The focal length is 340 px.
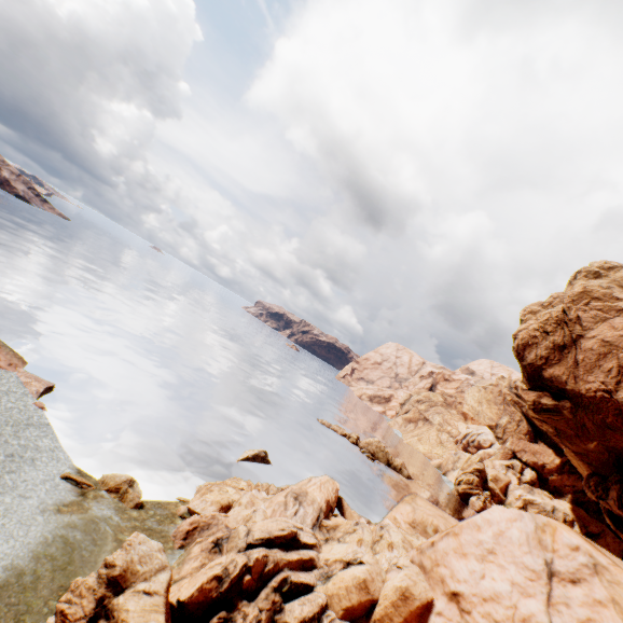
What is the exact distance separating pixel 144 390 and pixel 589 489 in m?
49.0

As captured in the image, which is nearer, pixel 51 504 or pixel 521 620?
pixel 521 620

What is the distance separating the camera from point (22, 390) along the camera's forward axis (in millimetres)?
20783

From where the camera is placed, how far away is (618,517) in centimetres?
3616

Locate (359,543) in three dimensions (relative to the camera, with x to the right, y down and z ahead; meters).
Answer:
(1.96, 9.52, 13.64)

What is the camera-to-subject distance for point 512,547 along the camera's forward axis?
10.6m

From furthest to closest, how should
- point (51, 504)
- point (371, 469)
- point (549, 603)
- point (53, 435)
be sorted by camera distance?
point (371, 469)
point (53, 435)
point (51, 504)
point (549, 603)

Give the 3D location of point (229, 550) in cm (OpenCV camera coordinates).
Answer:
(-326, 952, 1338)

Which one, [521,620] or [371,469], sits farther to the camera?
[371,469]

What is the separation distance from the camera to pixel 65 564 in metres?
11.7

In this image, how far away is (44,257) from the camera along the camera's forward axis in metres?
57.7

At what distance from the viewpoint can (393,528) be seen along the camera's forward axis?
13.8 meters

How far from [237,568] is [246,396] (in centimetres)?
3579

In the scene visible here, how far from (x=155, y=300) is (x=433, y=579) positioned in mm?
78322

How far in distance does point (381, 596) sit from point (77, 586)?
30.7 ft

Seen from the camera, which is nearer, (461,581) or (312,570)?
(461,581)

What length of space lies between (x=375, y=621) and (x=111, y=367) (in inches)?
1159

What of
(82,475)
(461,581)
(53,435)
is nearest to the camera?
(461,581)

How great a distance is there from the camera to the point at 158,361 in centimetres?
4010

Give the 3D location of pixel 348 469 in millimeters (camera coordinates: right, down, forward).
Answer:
(4564, 19456, 41279)

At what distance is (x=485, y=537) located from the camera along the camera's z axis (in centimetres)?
1102

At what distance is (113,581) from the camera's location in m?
9.92

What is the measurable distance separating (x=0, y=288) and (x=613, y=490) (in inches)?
2584
